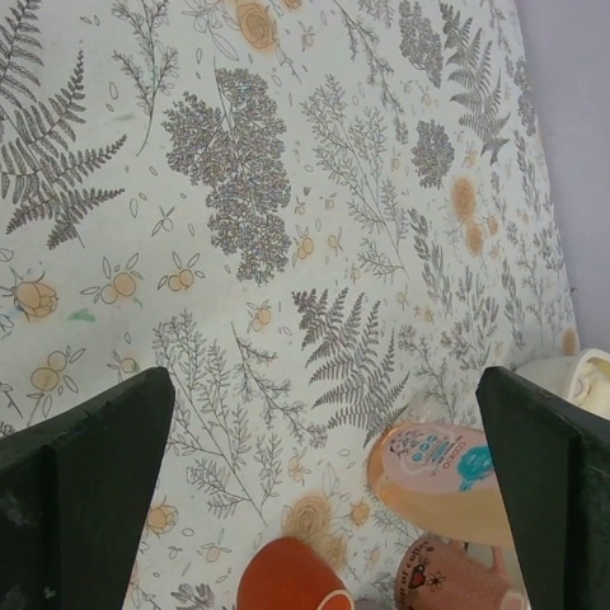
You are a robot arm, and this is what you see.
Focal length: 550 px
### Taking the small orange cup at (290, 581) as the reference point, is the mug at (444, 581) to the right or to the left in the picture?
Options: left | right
right

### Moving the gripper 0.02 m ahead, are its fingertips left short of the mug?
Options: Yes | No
Yes

